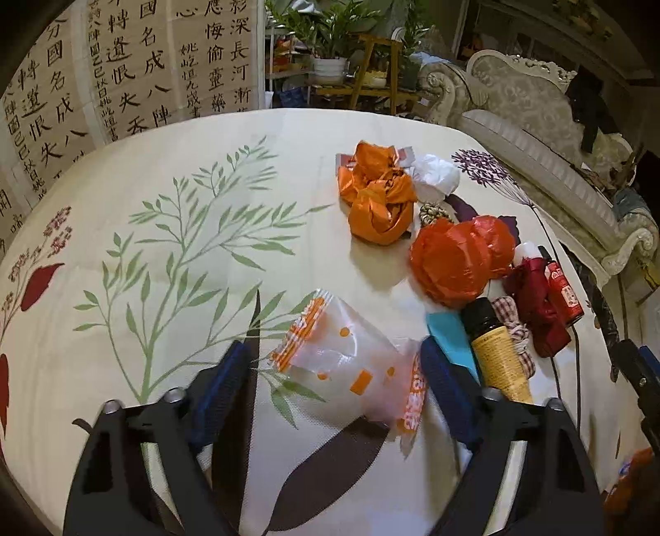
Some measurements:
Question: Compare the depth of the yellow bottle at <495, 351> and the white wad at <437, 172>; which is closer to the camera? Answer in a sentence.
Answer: Between the yellow bottle at <495, 351> and the white wad at <437, 172>, the one closer to the camera is the yellow bottle.

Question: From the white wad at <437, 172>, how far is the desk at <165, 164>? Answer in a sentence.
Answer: Measured in 3D, the distance from the white wad at <437, 172> to the desk at <165, 164> is 27.9cm.

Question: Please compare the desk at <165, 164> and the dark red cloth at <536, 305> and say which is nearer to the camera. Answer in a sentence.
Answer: Of the desk at <165, 164> and the dark red cloth at <536, 305>, the camera is closer to the dark red cloth.

